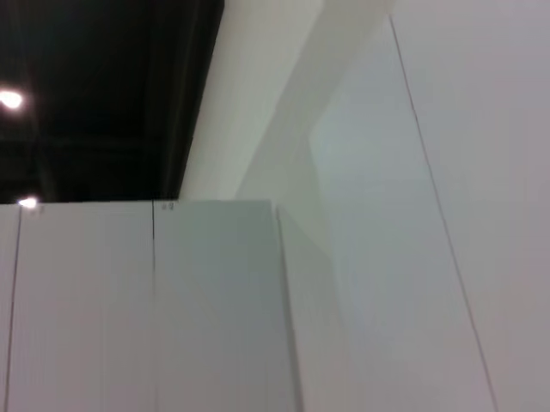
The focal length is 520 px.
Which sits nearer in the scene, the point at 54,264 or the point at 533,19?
the point at 533,19

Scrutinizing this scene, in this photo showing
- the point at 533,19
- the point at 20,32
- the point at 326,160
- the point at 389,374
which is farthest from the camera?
the point at 20,32

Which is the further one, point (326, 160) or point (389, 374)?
point (326, 160)

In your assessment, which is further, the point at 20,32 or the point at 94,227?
the point at 20,32

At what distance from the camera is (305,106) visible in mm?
1238

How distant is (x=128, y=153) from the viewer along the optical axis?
4102 millimetres

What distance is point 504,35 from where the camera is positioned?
65.4 centimetres

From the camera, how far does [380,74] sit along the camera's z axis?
92.1 centimetres

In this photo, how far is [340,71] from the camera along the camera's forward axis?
107.3 cm

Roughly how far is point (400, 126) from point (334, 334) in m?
0.433

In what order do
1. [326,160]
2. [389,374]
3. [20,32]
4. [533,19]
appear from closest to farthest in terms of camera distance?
[533,19] → [389,374] → [326,160] → [20,32]

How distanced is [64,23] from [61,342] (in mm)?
2590

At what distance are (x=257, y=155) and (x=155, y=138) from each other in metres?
2.495

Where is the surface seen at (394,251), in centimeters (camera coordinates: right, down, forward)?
(18.5, 7.2, 84.4)

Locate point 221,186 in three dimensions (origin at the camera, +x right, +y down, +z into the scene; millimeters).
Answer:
(-231, -83, 2026)

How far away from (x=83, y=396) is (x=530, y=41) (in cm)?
104.7

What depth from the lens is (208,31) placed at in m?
2.352

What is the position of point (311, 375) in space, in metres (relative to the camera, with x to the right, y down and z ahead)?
(0.067, 0.363, 1.130)

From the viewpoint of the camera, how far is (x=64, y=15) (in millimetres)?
3106

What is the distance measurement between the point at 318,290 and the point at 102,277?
1.653 ft

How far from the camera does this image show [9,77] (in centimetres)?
350.0

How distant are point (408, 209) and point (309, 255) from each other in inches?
15.25

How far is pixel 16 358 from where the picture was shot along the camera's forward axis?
1.110 meters
